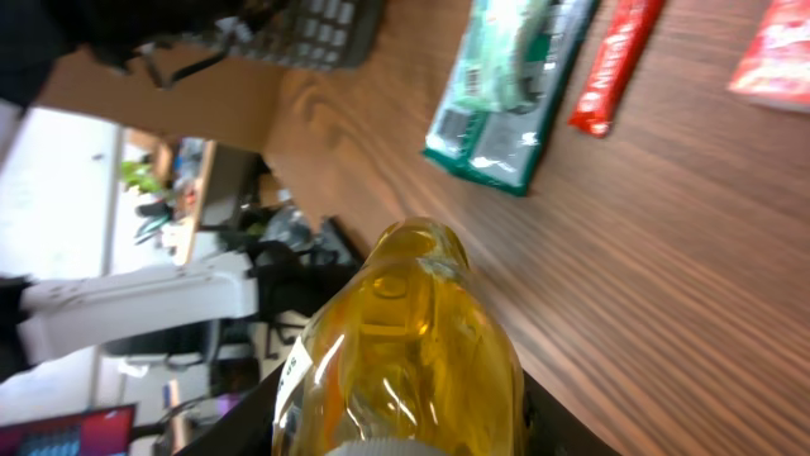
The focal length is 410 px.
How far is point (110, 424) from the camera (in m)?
1.267
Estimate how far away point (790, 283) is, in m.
0.230
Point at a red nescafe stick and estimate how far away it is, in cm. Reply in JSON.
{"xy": [600, 112], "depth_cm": 31.5}
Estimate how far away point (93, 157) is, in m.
2.176
